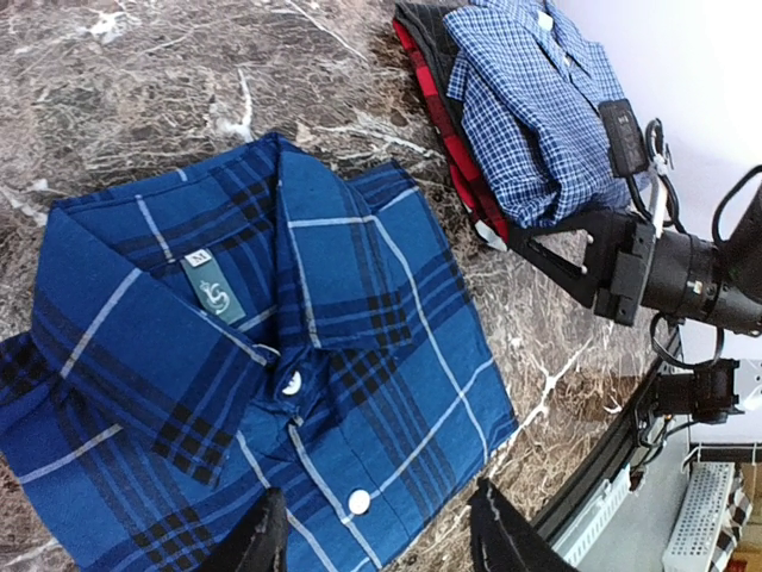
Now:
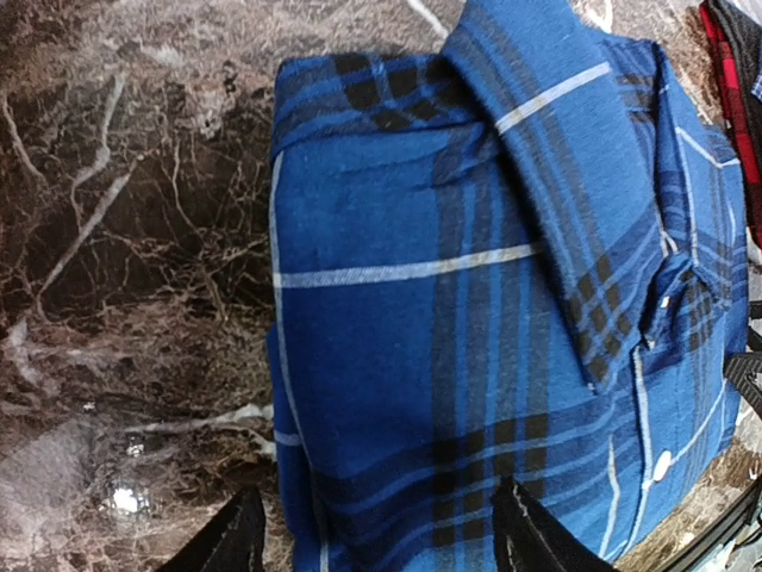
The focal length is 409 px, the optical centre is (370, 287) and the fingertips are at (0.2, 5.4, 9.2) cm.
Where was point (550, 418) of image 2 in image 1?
[193, 509]
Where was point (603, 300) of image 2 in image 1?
[190, 432]
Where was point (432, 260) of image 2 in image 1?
[69, 452]
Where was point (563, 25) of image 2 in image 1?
[90, 266]
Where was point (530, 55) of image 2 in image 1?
[70, 310]
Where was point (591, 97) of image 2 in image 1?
[123, 309]
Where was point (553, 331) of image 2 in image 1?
[163, 462]
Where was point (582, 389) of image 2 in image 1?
[204, 488]
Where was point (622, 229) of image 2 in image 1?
[186, 382]
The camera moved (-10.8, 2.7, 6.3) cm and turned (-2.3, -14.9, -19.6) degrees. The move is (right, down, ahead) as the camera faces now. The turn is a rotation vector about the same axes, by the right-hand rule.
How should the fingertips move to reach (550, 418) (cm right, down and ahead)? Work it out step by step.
In image 1: (193, 509)
Lens distortion: too large to triangulate
Depth ≈ 9.9 cm
Right of the camera ≈ 4.9 cm
Down from the camera ≈ 3.5 cm
Offset = (right, down, depth) − fingertips = (4.9, 3.5, 9.9) − (0.2, 5.4, 9.2) = (4.7, -1.9, 0.7) cm
Is that point where the fingertips would close? maybe
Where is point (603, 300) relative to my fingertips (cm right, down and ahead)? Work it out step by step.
In image 1: (190, 432)
Lens distortion: too large to triangulate
Depth ≈ 9.7 cm
Right of the camera ≈ 6.2 cm
Down from the camera ≈ 0.4 cm
Offset = (right, down, depth) − fingertips = (6.2, 0.4, 9.7) − (0.2, 5.4, 9.2) = (6.0, -5.0, 0.5) cm
Is that point where the fingertips would close? no
